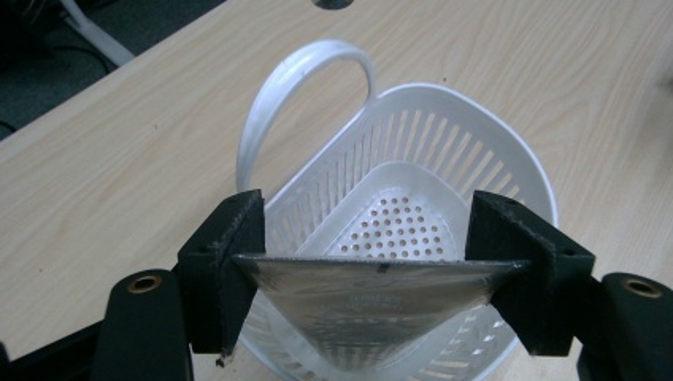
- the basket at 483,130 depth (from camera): 18.7 cm.
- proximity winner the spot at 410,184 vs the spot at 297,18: The spot at 410,184.
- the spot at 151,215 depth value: 26.2 cm.
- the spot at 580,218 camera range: 26.3 cm.
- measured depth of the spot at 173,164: 28.3 cm.
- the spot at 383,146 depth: 22.3 cm.
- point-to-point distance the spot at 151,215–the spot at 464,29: 34.8 cm.
